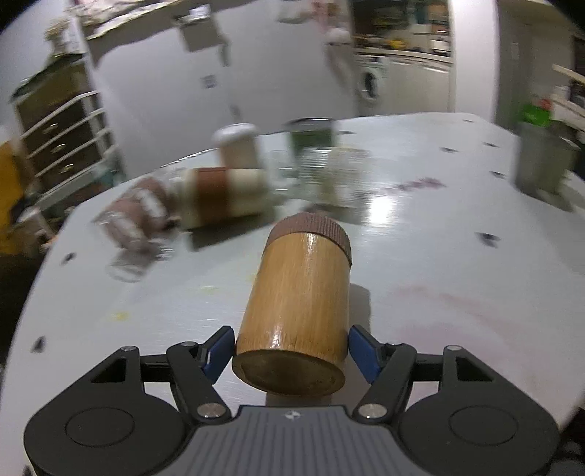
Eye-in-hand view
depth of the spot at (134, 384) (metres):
0.068
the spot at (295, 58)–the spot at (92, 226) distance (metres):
1.037
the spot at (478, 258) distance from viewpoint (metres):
0.248
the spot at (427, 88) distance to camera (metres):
1.722
